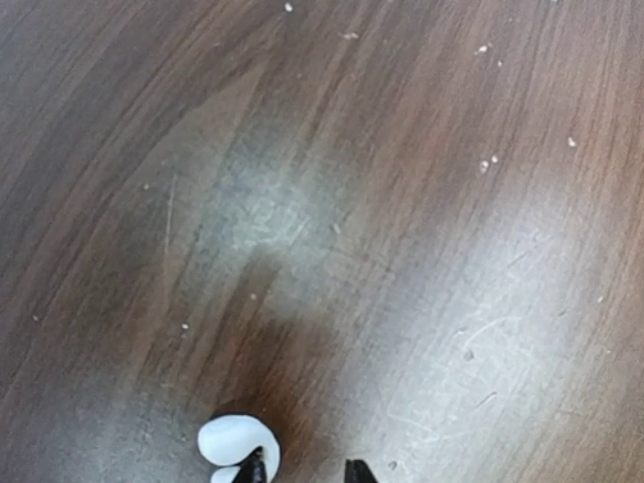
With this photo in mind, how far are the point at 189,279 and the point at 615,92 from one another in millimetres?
190

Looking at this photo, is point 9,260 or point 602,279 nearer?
point 9,260

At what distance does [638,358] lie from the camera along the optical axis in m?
0.139

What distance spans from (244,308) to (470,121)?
0.100 metres

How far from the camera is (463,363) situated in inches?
5.17

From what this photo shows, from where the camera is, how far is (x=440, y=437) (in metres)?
0.127

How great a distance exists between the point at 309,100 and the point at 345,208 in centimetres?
3.8

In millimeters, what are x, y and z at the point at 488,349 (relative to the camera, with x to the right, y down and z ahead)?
(55, 35, 133)

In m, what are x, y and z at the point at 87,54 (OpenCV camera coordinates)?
(-0.085, -0.070, 0.132)

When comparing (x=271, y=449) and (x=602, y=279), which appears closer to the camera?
(x=271, y=449)

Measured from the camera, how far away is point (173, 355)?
0.122m

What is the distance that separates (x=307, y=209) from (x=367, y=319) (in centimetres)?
3.9

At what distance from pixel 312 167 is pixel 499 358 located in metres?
0.088

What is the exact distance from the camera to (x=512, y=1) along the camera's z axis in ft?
0.508

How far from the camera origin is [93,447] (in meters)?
0.115

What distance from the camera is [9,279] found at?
11.9cm

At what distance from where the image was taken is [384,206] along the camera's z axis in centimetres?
13.5

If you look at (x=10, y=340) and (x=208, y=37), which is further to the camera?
(x=208, y=37)

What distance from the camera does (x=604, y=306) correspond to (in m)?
0.140

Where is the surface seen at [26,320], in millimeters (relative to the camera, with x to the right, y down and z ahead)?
(-97, 26, 118)

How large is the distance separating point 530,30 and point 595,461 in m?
0.177
